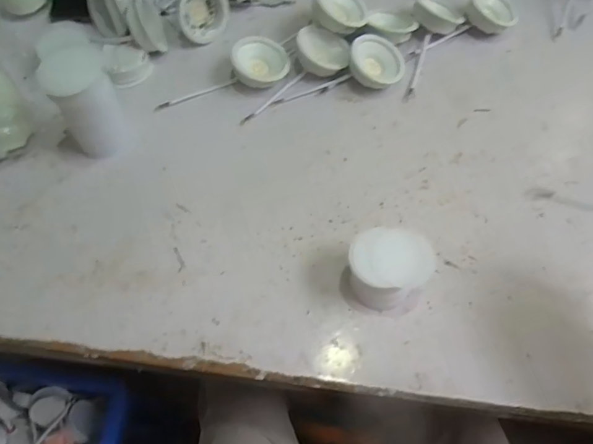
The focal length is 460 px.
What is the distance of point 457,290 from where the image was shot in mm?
459

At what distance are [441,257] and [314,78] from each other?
280 mm

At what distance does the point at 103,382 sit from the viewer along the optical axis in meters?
0.718

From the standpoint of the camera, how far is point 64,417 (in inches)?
29.80

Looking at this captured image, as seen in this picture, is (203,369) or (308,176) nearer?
(203,369)

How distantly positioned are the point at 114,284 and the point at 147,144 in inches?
6.79

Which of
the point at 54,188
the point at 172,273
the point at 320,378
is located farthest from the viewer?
the point at 54,188

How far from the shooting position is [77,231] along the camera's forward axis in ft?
1.620

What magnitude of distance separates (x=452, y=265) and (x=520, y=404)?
14.0 cm

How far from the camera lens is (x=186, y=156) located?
533 mm

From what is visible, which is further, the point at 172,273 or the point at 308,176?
the point at 308,176

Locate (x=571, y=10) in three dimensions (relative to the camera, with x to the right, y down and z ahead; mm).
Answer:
(381, -293, 637)

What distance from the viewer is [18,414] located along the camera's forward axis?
0.777m

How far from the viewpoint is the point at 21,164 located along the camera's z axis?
53.4 cm

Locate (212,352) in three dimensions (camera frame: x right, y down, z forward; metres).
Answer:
(-0.079, 0.122, 0.431)

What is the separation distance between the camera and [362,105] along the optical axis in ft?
1.867

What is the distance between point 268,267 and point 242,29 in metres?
0.365

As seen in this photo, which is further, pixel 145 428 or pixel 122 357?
pixel 145 428

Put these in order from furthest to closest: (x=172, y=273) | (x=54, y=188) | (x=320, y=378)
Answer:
(x=54, y=188)
(x=172, y=273)
(x=320, y=378)

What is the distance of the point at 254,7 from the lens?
2.145ft

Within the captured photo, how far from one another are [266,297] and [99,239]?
189 mm

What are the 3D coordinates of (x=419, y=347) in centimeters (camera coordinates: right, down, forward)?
(11.7, 11.9, 43.4)

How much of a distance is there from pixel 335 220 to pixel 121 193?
240mm
